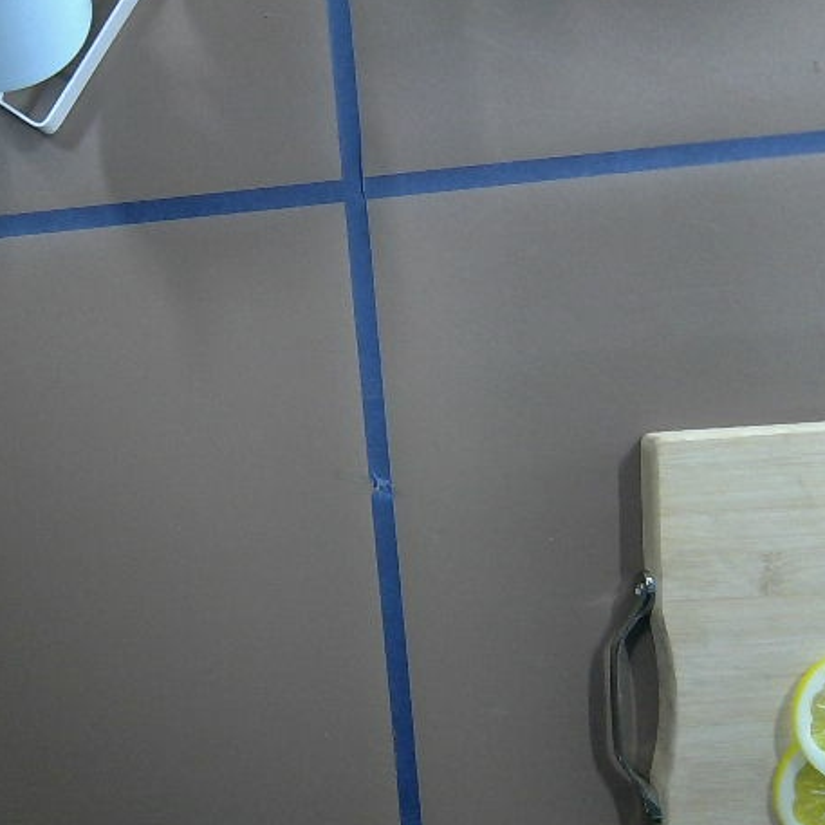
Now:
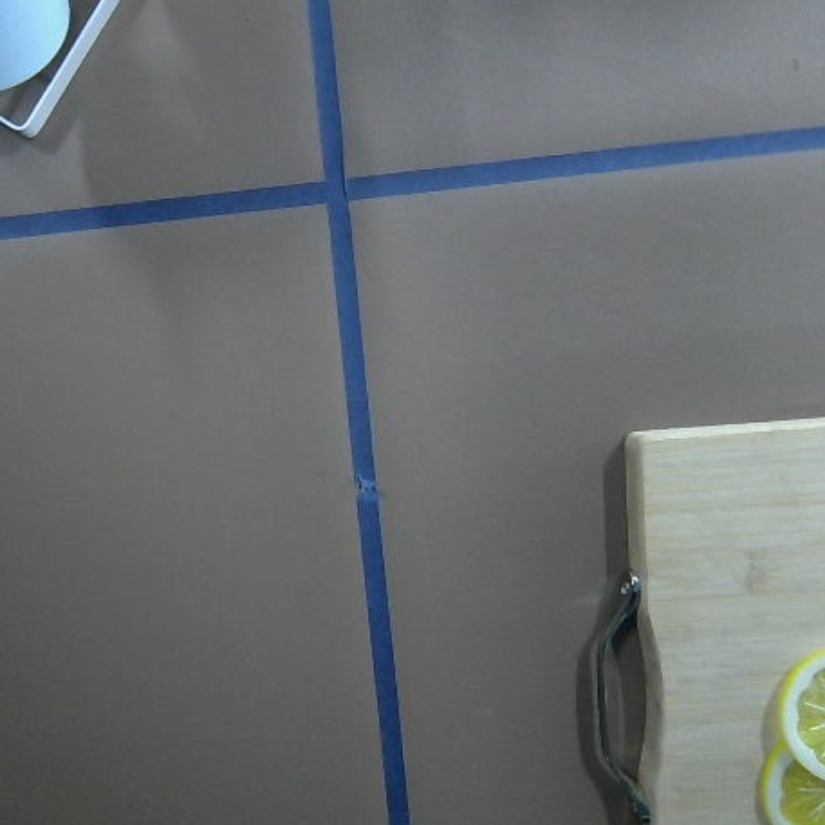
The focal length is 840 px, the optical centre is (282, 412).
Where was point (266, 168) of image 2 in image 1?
[284, 167]
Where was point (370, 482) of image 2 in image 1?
[385, 481]
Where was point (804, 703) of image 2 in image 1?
[818, 705]
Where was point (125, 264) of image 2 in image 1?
[142, 261]
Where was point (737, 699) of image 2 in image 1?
[750, 701]
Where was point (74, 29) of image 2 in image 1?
[95, 27]
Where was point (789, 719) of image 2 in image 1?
[803, 721]
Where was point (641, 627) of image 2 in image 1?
[655, 628]
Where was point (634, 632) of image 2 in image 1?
[648, 633]
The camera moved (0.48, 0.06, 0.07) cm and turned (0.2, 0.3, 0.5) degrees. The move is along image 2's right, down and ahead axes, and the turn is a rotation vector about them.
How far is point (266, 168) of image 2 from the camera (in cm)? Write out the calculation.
Match in image 1: (284, 167)
Lens distortion: small
With the camera's turn undone = (284, 167) rotated by (-0.2, -0.3, -0.5) degrees = (277, 170)
Parallax in x = 277 − 266 = 11 px
Pixels from centre = 277 − 282 = -5 px
Depth = (focal length × move right − pixels from centre × move ahead) / parallax = (840 × 0.48 − (-5) × 0.07) / 11 = (403.2 − (-0.35)) / 11 = 403.55 / 11 = 36.7 cm
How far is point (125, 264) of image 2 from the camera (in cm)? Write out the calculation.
Match in image 1: (142, 261)
Lens distortion: small
With the camera's turn undone = (142, 261) rotated by (-0.2, -0.3, -0.5) degrees = (136, 265)
Parallax in x = 136 − 125 = 11 px
Pixels from centre = 136 − 282 = -146 px
Depth = (focal length × move right − pixels from centre × move ahead) / parallax = (840 × 0.48 − (-146) × 0.07) / 11 = (403.2 − (-10.22)) / 11 = 413.42 / 11 = 37.6 cm
